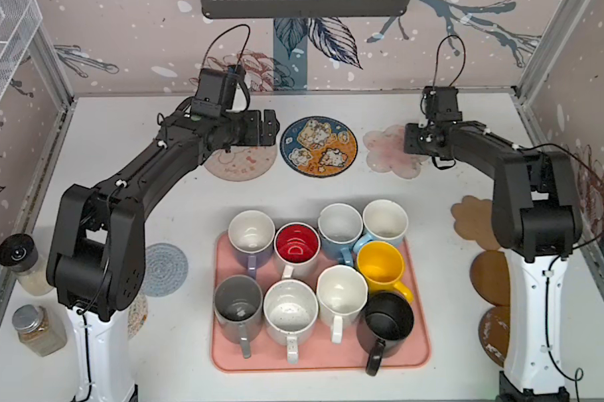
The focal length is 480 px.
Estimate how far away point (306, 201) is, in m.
1.036
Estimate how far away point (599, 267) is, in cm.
98.2
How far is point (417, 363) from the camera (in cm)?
81.5
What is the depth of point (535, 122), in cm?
123.1
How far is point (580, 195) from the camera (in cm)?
106.2
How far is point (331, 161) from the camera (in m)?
1.093
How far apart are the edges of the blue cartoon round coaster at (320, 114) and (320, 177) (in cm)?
17.1
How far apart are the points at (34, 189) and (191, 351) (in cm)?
54.8
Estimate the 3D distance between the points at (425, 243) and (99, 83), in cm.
88.1
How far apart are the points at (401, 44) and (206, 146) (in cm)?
66.6
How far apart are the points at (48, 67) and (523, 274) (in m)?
1.087
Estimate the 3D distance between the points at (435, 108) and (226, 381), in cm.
61.3
